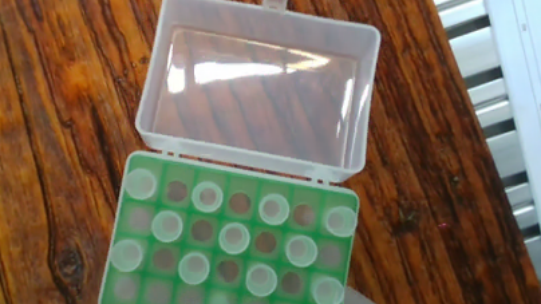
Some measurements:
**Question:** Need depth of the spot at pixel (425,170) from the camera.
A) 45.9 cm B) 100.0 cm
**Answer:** A

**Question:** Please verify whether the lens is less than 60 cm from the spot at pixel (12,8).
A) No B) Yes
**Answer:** B

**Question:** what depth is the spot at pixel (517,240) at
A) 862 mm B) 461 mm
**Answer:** B

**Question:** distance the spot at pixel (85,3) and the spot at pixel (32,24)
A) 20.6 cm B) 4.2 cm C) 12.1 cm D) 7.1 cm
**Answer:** B

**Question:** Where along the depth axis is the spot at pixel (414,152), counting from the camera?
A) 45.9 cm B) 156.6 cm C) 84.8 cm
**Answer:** A

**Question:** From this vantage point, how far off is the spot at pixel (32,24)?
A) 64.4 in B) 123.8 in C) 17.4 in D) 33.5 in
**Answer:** C

